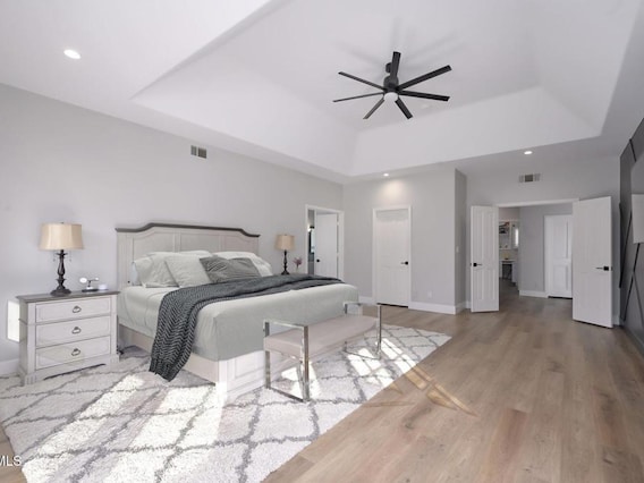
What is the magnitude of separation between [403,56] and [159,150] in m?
3.18

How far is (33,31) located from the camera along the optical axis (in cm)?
246

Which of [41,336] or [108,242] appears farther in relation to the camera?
[108,242]

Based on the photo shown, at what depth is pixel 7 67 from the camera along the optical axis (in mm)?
2938

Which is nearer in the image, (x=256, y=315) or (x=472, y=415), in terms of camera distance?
(x=472, y=415)

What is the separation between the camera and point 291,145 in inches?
200

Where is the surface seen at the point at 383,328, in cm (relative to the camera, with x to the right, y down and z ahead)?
(91, 126, 472)

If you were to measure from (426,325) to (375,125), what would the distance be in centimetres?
337

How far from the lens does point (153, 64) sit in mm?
2804

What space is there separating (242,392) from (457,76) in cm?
410

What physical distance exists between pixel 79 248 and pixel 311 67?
3107 millimetres

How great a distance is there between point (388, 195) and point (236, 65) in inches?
155

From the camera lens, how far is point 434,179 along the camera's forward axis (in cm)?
605

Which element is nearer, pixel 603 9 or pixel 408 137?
pixel 603 9

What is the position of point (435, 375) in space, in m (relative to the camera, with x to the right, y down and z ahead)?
(1.07, 1.25, 2.99)

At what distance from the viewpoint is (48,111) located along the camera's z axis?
11.4ft

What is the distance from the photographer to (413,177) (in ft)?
20.8

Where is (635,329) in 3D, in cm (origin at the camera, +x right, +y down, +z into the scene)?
(390, 109, 389)

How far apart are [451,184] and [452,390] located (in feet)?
13.5

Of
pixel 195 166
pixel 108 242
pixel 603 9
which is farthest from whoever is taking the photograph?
pixel 195 166

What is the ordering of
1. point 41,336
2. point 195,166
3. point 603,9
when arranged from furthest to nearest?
point 195,166 → point 41,336 → point 603,9

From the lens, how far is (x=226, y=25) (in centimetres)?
225

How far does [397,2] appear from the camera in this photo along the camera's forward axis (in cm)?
271
